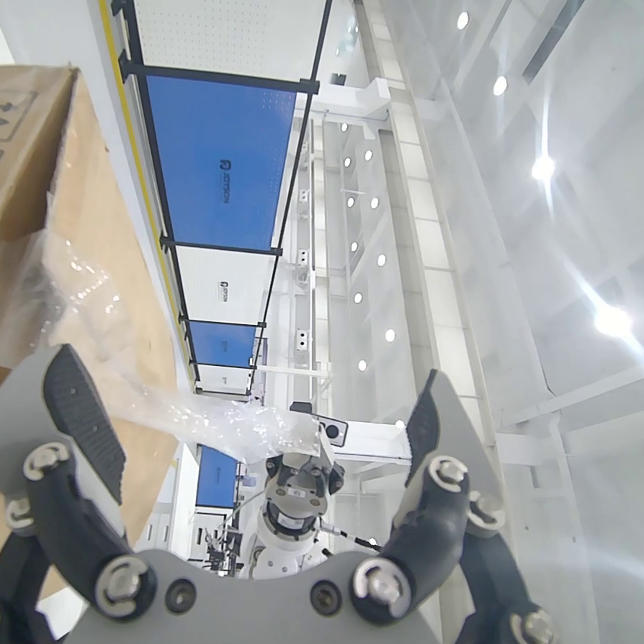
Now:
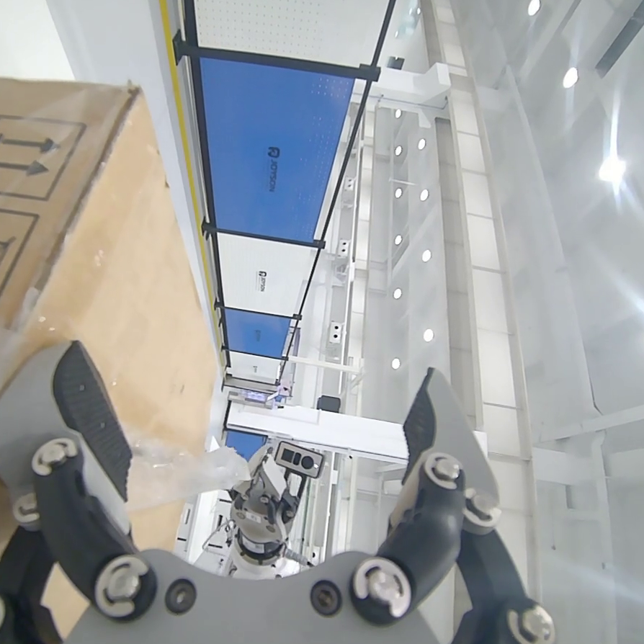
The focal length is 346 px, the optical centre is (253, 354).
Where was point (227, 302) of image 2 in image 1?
[191, 315]
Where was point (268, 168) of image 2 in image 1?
[222, 181]
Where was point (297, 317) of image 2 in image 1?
[262, 325]
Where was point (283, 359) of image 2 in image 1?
[251, 368]
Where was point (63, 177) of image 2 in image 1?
[21, 126]
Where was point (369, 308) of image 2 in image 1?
[332, 314]
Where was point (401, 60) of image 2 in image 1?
[343, 77]
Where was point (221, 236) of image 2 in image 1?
[180, 249]
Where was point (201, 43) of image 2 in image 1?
[146, 62]
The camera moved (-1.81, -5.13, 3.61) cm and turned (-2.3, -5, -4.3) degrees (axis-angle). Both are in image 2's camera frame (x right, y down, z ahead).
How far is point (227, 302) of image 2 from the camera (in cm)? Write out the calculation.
Same point in image 1: (191, 315)
Lens distortion: small
With the camera's turn undone = (191, 315) rotated by (2.3, 5, 4.3) degrees = (225, 298)
Parallax in y = 298 - 302 = -4 px, too small to triangulate
Depth by eye ≈ 423.1 cm
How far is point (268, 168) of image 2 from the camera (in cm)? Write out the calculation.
Same point in image 1: (222, 181)
Lens distortion: small
With the camera's turn undone = (222, 181) rotated by (2.3, 5, 4.3) degrees = (266, 163)
Parallax in y = 163 - 168 = -5 px, too small to triangulate
Depth by eye ≈ 252.8 cm
